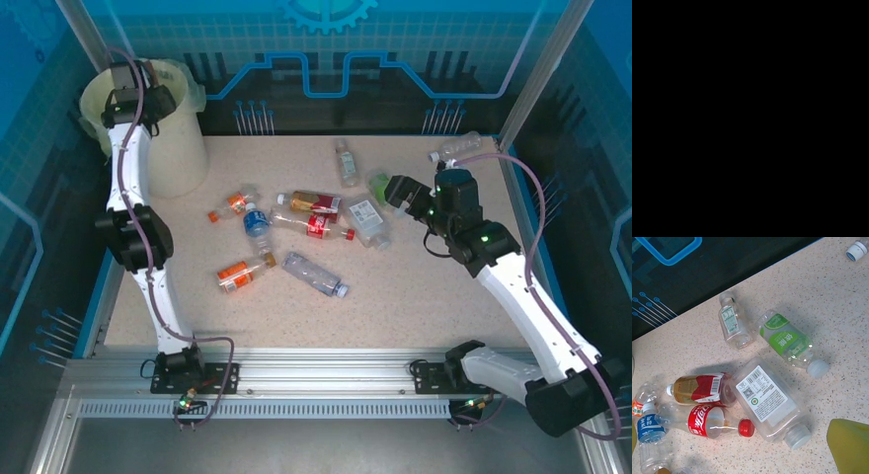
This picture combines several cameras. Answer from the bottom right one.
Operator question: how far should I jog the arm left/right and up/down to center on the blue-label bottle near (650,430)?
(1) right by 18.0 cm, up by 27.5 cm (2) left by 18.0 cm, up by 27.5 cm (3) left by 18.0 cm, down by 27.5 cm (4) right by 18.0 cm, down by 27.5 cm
3
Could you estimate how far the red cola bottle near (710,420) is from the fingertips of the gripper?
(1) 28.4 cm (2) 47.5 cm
1
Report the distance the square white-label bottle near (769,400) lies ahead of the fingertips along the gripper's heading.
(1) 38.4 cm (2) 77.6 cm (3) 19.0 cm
3
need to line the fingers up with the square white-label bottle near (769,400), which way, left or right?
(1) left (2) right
2
